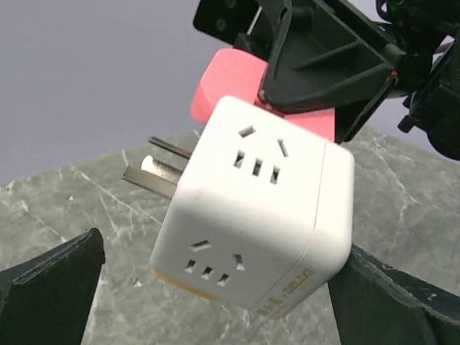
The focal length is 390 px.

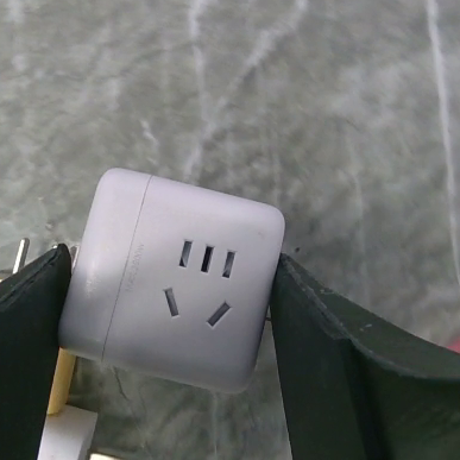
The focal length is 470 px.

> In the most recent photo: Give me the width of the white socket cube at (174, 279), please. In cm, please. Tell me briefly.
My estimate is 5.5 centimeters.
